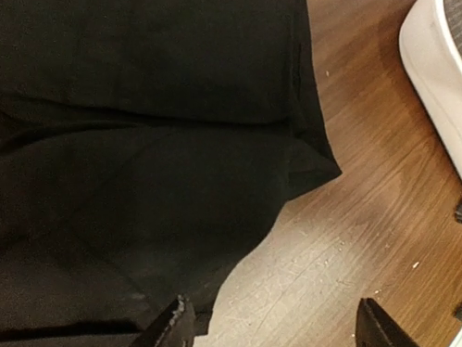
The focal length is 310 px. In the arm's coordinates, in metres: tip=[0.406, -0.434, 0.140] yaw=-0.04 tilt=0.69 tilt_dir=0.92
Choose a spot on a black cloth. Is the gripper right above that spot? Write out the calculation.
Black cloth: at (145, 121)
Spot straight below the gripper: (204, 256)
Offset right in the picture ≈ -0.038 m
Offset up in the picture ≈ 0.084 m
Picture right, in the arm's axes = (cos(yaw), sin(yaw)) = (cos(-0.04), sin(-0.04)) = (0.999, -0.040)
Picture up, in the arm's axes = (-sin(yaw), cos(yaw)) = (0.040, 0.999)
Move = offset right × picture right + offset up × picture up = -0.038 × (0.999, -0.040) + 0.084 × (0.040, 0.999) = (-0.035, 0.085) m
New position = tip + move = (0.406, -0.434) + (-0.035, 0.085) = (0.371, -0.349) m
Length of the move = √((-0.035)² + 0.085²) = 0.092 m
Lined up (within 0.02 m)? 0.092 ≥ 0.02, so no
